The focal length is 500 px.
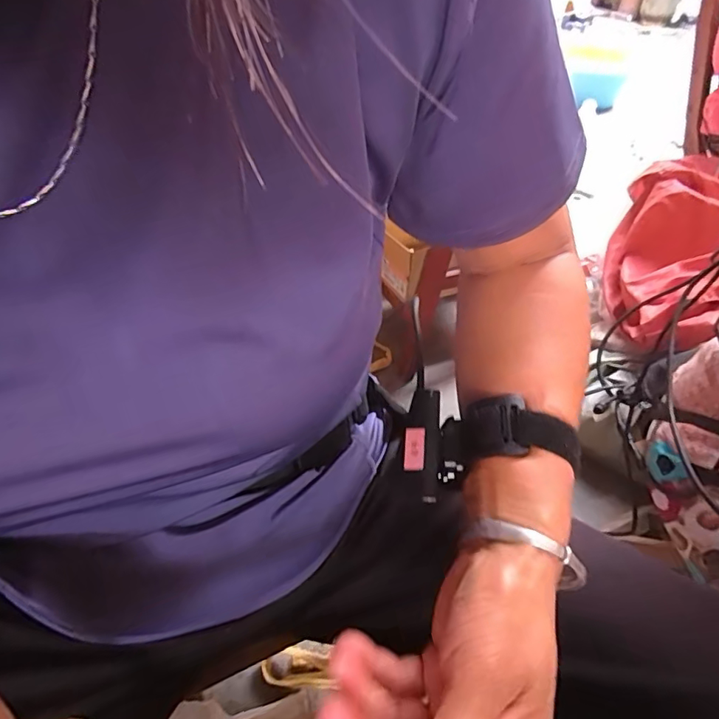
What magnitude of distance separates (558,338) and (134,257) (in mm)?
232

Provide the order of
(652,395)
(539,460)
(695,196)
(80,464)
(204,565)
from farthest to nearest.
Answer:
(695,196) > (652,395) > (204,565) > (539,460) > (80,464)

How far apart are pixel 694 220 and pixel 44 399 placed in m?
1.193

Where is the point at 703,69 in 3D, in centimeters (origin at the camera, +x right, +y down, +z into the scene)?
(90.9, -76.5, 130.8)

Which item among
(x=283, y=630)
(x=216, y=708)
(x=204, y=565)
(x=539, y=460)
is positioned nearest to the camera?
(x=539, y=460)

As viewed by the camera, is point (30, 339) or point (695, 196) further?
point (695, 196)

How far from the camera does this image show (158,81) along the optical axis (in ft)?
0.489

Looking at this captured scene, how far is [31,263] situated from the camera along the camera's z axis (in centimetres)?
16.9

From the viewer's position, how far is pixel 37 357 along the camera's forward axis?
187mm

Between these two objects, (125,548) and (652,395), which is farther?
(652,395)

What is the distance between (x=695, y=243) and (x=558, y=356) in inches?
36.99

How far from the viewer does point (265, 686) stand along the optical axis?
66.5 centimetres

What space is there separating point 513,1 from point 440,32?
48mm

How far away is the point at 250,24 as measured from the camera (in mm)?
149

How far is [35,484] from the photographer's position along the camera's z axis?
0.203m

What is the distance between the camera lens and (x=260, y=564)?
0.310 m

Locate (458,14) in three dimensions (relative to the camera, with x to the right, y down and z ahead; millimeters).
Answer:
(35, -120, 172)

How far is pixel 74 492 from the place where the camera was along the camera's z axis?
213 mm

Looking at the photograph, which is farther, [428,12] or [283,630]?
[283,630]

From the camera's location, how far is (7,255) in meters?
0.165

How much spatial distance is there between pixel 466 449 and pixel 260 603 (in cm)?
17.0

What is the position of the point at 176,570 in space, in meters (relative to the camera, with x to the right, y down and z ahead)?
(-0.108, 0.124, 0.293)

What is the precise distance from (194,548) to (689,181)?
119.8 centimetres
